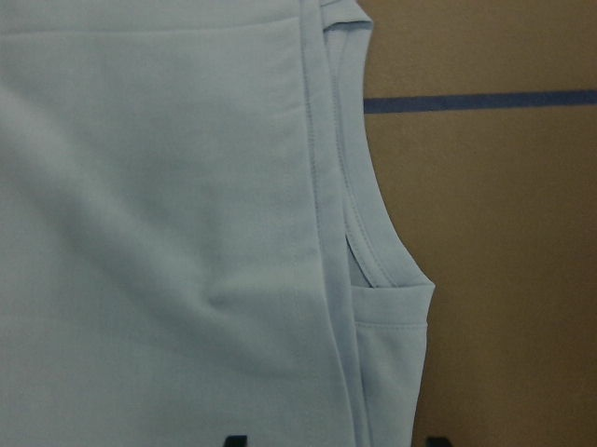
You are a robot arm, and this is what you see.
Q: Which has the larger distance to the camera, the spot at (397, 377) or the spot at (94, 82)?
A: Probably the spot at (94, 82).
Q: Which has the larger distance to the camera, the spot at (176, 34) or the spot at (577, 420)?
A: Probably the spot at (176, 34).
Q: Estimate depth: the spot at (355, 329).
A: Depth: 20.4 centimetres.
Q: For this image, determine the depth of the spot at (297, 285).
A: Looks like 21.0 centimetres.
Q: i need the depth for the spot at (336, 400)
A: Its depth is about 19.3 centimetres.
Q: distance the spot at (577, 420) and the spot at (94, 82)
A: Around 30.2 centimetres.
